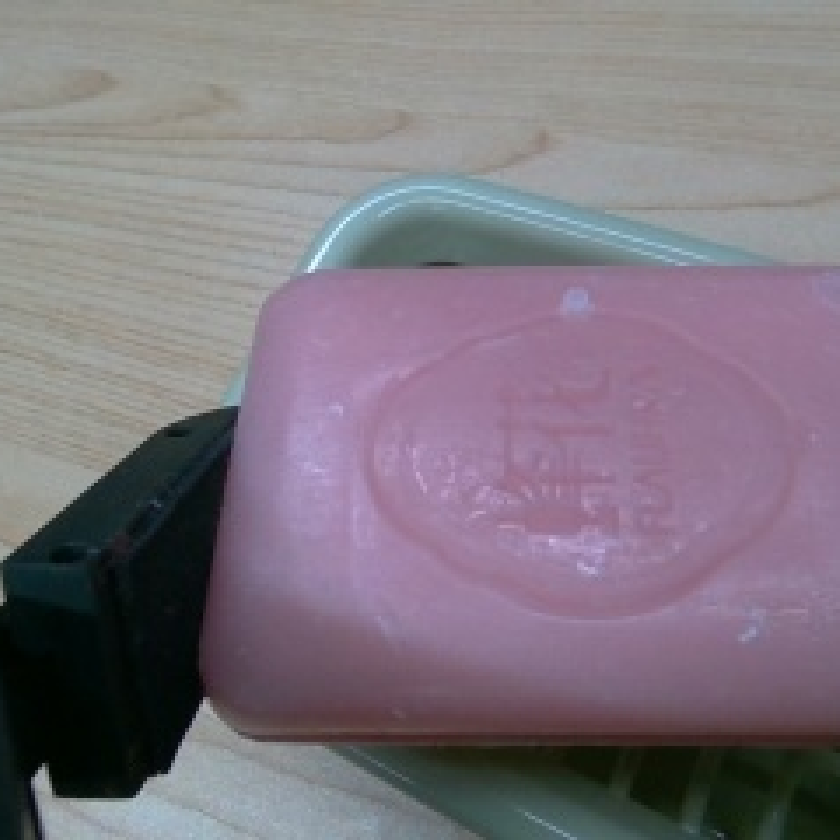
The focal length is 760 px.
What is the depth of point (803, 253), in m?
0.143
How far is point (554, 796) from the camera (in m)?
0.094
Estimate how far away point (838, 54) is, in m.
0.157
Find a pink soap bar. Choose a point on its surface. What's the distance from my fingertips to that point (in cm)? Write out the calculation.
Where the fingertips would meet: pixel (566, 463), depth: about 11.2 cm
Pink soap bar: pixel (586, 533), depth: about 7.2 cm
Ahead = object depth - fingertip depth = 7.2 - 11.2 = -4.0 cm
Right of the fingertips: about -0.1 cm
Down from the fingertips: about 0.4 cm
Total distance = sqrt(ahead^2 + right^2 + down^2) = sqrt((-4.0)^2 + (-0.1)^2 + 0.4^2) = 4.0 cm
